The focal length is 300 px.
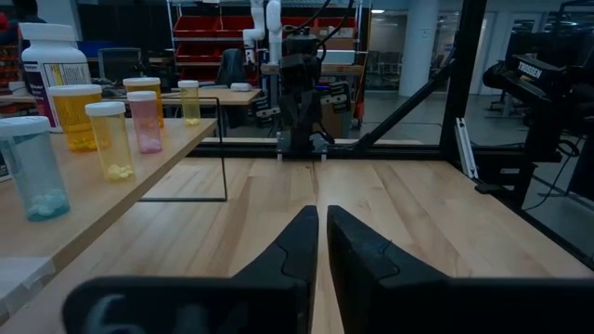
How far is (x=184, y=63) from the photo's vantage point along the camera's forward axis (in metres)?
4.450

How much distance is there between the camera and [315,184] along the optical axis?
61.4cm

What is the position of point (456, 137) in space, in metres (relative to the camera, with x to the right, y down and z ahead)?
(0.382, -0.078, 0.725)

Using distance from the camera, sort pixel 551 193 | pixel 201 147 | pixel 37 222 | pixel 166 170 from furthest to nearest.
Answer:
pixel 551 193 > pixel 201 147 > pixel 166 170 > pixel 37 222

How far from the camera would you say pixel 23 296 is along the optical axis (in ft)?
0.449

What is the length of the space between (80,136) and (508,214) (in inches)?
24.60

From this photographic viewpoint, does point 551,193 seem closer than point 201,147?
No

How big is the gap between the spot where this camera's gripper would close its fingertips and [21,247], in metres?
0.172

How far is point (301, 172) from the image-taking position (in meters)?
0.675

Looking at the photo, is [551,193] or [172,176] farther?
[551,193]

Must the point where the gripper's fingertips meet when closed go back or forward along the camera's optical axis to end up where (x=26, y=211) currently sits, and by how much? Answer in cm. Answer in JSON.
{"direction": "forward", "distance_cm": 7.8}

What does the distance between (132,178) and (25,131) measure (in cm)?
8.8

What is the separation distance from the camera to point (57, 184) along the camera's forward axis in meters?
0.194

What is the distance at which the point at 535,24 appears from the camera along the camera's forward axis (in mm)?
4507

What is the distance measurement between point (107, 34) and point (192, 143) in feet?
17.134

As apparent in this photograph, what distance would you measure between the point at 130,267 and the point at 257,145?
1.606ft

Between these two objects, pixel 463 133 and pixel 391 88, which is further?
pixel 391 88

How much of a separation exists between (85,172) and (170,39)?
16.166ft

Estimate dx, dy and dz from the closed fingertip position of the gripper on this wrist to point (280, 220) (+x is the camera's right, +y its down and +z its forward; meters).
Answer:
(-0.039, 0.062, 0.371)

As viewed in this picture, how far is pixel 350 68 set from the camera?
7.750ft

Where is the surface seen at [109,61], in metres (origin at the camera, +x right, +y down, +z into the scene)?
(-2.014, -1.155, 3.176)

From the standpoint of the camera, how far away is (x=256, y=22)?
236.9cm

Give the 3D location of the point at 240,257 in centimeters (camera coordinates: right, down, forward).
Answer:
(-7.5, 11.4, 39.1)

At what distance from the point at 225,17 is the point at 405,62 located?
9.573 ft

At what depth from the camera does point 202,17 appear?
4414mm

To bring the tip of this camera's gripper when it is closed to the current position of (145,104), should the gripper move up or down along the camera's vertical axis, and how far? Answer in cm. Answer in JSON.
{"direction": "up", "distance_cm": 8.5}

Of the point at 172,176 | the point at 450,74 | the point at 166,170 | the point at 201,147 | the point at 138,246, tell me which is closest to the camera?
the point at 166,170
